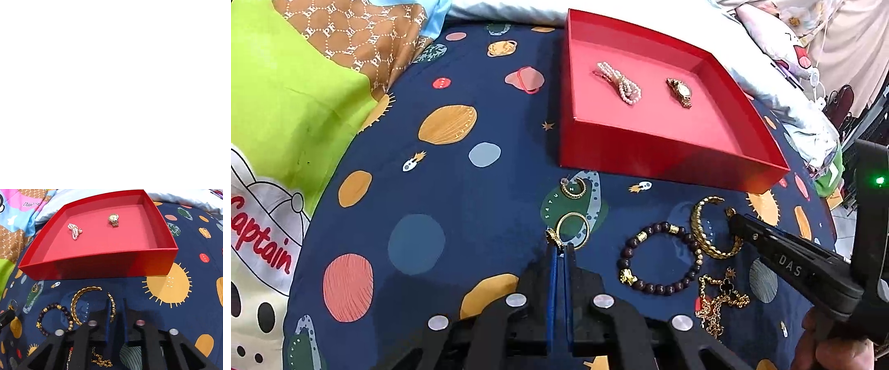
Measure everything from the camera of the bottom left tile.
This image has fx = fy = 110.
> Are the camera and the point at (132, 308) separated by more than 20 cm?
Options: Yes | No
No
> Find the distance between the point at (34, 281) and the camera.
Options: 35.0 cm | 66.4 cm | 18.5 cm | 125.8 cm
18.5 cm
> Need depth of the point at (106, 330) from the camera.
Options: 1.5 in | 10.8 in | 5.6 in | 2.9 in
2.9 in
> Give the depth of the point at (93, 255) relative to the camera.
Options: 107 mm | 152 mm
107 mm
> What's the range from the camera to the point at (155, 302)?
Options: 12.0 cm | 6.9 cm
12.0 cm
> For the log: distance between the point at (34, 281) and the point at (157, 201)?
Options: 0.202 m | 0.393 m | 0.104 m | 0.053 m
0.393 m
